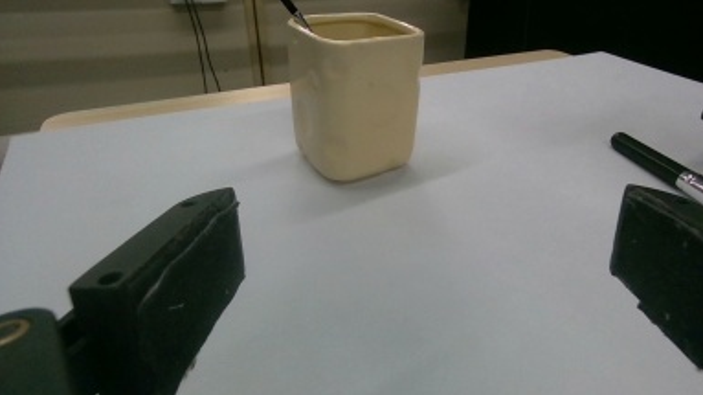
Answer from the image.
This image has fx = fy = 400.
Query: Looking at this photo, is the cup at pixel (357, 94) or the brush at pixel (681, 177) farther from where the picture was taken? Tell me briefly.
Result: My answer is the brush.
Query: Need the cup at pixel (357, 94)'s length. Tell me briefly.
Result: Somewhere around 13.5 cm.
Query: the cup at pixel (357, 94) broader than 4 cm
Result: yep
